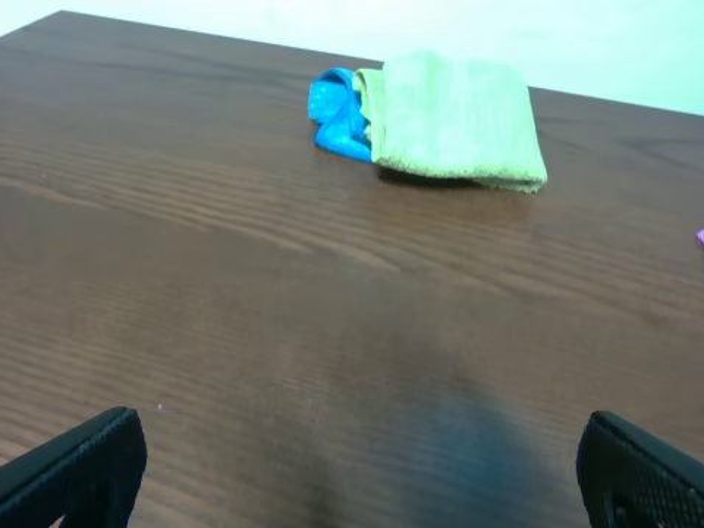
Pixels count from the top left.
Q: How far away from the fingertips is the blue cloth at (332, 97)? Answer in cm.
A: 38.0 centimetres
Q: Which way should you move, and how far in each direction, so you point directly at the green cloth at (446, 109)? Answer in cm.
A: 7.1 centimetres right; 1.6 centimetres up
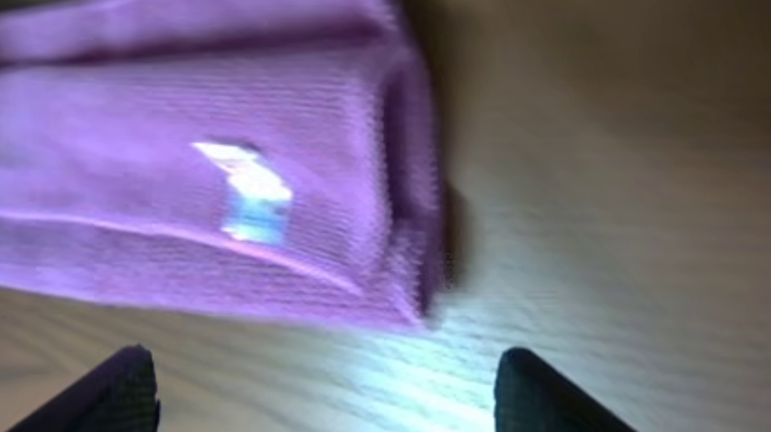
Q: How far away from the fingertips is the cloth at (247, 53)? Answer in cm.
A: 11.9 centimetres
